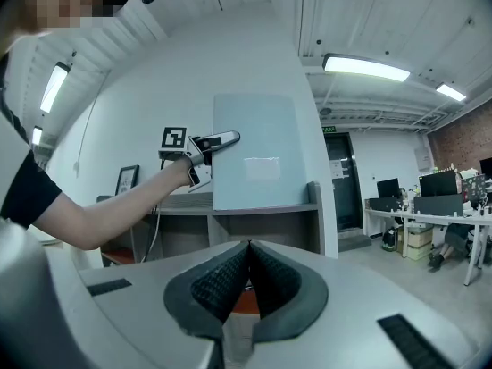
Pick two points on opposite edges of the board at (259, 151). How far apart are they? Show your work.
Physical size ≈ 21.6 cm
Edge pixels: (218, 151), (300, 151)
Size in pixels = 300 − 218 = 82 px
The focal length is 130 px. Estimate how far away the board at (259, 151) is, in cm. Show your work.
Distance = focal length × physical size ÷ size in pixels = 130 × 21.6 ÷ 82 = 34.2 cm
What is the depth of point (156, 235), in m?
0.441
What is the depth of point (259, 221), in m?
0.418
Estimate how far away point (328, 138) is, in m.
3.110
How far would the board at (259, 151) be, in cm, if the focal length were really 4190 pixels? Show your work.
Distance = focal length × physical size ÷ size in pixels = 4190 × 21.6 ÷ 82 = 1103.7 cm
